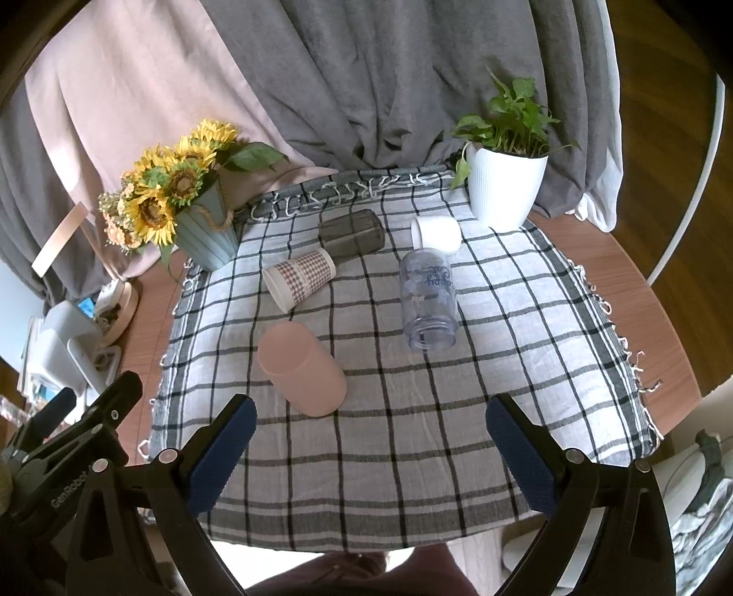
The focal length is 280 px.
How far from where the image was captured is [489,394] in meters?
0.296

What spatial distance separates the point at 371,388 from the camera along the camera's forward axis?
323mm

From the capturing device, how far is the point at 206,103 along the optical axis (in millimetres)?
335

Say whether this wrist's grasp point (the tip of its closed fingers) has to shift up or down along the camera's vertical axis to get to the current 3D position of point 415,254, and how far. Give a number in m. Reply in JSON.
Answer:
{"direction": "up", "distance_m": 0.113}

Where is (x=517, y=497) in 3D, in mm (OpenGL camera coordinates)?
(154, -191, -221)

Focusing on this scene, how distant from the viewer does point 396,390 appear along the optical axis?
31.7 cm

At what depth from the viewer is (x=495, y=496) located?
22.8 centimetres

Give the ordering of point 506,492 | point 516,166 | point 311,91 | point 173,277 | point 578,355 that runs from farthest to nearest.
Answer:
point 173,277 → point 311,91 → point 516,166 → point 578,355 → point 506,492

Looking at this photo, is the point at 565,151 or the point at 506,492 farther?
the point at 565,151

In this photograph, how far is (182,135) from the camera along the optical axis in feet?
1.231

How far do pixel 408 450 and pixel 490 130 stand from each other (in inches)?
16.89

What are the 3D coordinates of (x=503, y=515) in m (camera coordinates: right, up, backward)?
(0.137, -0.206, -0.214)

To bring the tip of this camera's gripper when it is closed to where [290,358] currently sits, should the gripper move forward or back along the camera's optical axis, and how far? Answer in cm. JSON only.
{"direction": "forward", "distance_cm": 11.2}

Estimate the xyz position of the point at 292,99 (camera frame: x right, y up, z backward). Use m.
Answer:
(-0.137, 0.377, -0.375)

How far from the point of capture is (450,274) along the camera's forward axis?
33.7 cm

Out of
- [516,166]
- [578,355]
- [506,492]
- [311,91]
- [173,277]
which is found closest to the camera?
[506,492]

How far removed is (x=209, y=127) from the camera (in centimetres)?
34.2

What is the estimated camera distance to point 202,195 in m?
0.370

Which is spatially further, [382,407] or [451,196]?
[451,196]

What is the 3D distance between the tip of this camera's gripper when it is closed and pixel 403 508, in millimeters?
196

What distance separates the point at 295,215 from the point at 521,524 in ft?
2.106

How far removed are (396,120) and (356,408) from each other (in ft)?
1.522

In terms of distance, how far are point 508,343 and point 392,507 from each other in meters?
0.237

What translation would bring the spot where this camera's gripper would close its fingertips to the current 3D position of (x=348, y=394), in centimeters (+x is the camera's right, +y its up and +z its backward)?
(-2.7, -5.6, -19.3)

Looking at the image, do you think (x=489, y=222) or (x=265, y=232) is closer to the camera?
(x=489, y=222)

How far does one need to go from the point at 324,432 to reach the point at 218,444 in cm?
24.3

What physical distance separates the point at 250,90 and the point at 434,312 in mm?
551
